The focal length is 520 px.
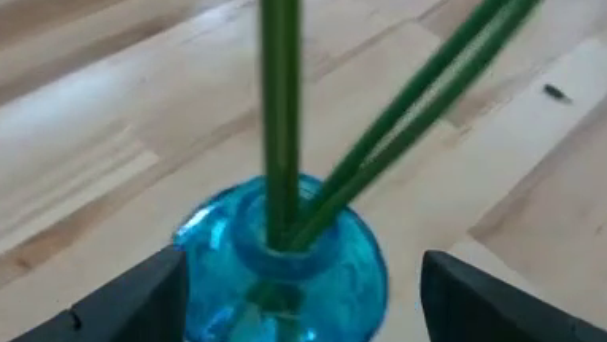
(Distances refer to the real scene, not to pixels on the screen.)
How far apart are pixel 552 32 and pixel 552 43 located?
1.4 cm

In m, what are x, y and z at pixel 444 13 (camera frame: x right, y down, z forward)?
(0.101, -0.114, 0.385)

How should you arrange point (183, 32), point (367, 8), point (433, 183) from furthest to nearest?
point (367, 8)
point (183, 32)
point (433, 183)

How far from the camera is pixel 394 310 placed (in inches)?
9.16

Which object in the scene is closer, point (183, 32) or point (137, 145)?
point (137, 145)

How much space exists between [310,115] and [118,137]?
4.30 inches

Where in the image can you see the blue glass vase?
(278, 317)

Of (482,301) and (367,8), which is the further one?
(367,8)

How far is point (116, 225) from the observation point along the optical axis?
24.0 centimetres

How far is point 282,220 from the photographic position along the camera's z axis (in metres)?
0.123

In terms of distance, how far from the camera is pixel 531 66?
0.357m

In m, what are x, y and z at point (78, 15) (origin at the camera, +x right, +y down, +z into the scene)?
(-0.150, -0.104, 0.333)

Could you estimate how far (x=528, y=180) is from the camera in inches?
11.53

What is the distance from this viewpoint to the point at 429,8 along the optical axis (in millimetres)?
386

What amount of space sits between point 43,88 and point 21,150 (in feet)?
0.154

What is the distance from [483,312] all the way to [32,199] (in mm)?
227

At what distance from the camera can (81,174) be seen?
0.256 m

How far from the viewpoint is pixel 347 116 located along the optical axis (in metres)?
0.305
